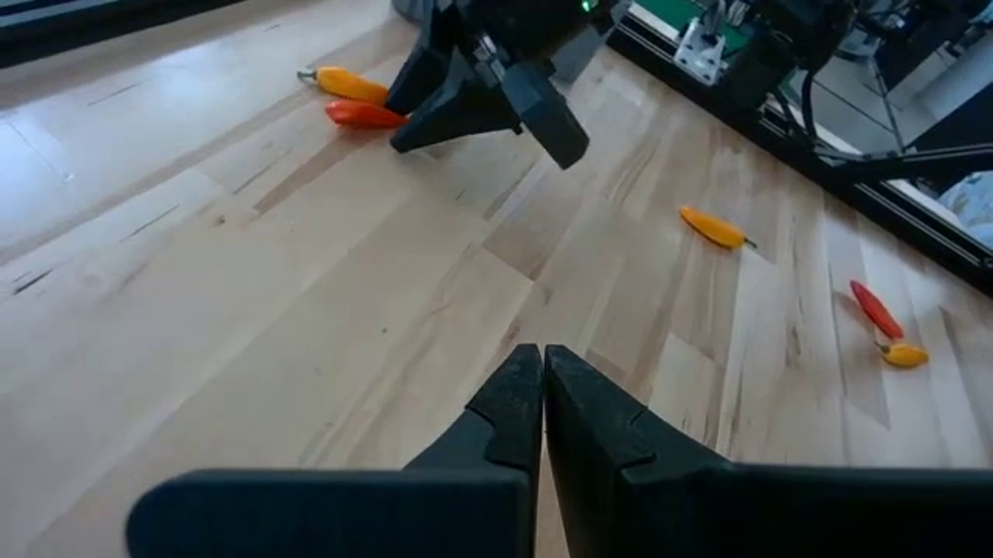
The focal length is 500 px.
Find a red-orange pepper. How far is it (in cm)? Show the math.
Location: (360, 115)
Edge pixels: (328, 113), (396, 113)
Span in the image = 396 - 328 = 68 px
Real span ≈ 4.2 cm
Distance = focal length * real span / span in the image = 500 * 4.2 / 68 = 30.9 cm
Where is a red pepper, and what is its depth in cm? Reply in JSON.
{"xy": [871, 303], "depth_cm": 41.8}
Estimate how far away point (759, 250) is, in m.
0.416
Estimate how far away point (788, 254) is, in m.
0.431
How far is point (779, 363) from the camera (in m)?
0.339
